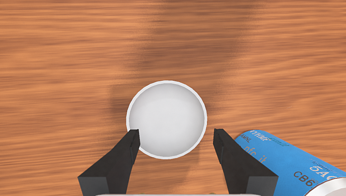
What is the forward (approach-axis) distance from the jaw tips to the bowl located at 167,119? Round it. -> The bowl located at 167,119: 5 centimetres.
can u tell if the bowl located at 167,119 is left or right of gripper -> left
